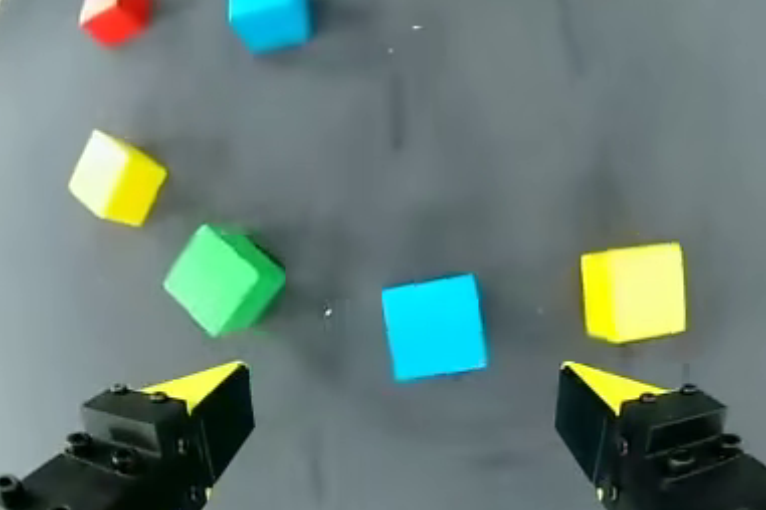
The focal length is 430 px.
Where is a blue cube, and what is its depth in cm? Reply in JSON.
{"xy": [437, 326], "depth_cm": 13.0}
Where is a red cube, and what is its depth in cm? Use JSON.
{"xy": [115, 7], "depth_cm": 16.0}
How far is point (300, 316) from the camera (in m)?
0.162
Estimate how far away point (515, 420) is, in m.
0.153
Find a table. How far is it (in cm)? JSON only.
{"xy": [608, 55], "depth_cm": 17.4}
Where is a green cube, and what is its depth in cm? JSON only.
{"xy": [228, 276], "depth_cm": 13.5}
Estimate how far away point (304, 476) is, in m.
0.152
